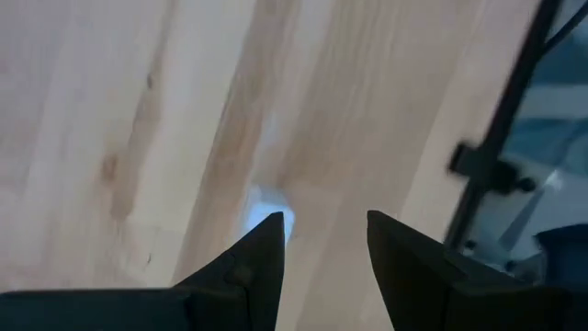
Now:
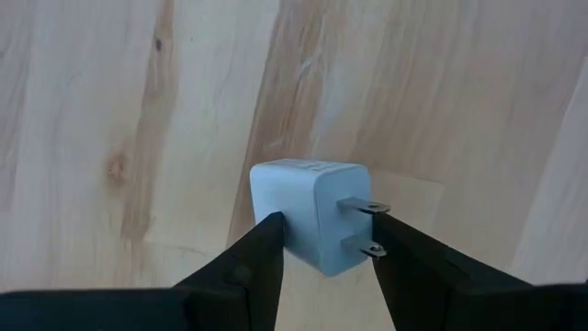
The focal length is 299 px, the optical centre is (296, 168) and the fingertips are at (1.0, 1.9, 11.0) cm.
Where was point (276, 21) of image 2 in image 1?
[234, 76]
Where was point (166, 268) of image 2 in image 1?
[142, 242]
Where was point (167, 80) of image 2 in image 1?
[154, 108]
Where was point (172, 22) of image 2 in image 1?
[161, 69]
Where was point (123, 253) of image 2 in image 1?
[110, 230]
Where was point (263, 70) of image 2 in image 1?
[222, 107]
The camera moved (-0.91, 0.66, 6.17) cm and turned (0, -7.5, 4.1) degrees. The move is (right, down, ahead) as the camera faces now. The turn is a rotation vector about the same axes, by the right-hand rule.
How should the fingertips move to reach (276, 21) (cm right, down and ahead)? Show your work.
Match in image 1: (234, 76)
Lens distortion: small
With the camera's turn undone = (234, 76) rotated by (0, 7.5, -4.1) degrees = (268, 81)
Parallax in y = 81 - 21 = 60 px
Pixels from centre = 81 - 168 = -87 px
Depth = (focal length * move down - pixels from centre * move ahead) / parallax = (299 * 0.66 - (-87) * 6.17) / 60 = (197.34 - (-536.79)) / 60 = 734.13 / 60 = 12.2 cm
Right of the camera = (x - centre x) * depth / focal length = (276 - 296) * 12.2 / 299 = -0.8 cm
Down from the camera = (y - centre y) * depth / focal length = (21 - 168) * 12.2 / 299 = -6.0 cm
Offset = (right, down, depth) - fingertips = (-0.8, -6.0, 12.2) - (1.0, 1.9, 11.0) = (-1.8, -7.9, 1.2) cm
Would the fingertips close on that exact spot? no
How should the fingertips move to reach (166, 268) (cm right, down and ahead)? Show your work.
Match in image 1: (142, 242)
Lens distortion: small
With the camera's turn undone = (142, 242) rotated by (0, 7.5, -4.1) degrees = (194, 247)
Parallax in x = 194 - 166 = 28 px
Pixels from centre = 194 - 296 = -102 px
Depth = (focal length * move right - pixels from centre * move ahead) / parallax = (299 * (-0.91) - (-102) * 6.17) / 28 = (-272.09 - (-629.34)) / 28 = 357.25 / 28 = 12.8 cm
Right of the camera = (x - centre x) * depth / focal length = (166 - 296) * 12.8 / 299 = -5.6 cm
Down from the camera = (y - centre y) * depth / focal length = (268 - 168) * 12.8 / 299 = 4.3 cm
Offset = (right, down, depth) - fingertips = (-5.6, 4.3, 12.8) - (1.0, 1.9, 11.0) = (-6.6, 2.4, 1.8) cm
Would the fingertips close on that exact spot? no
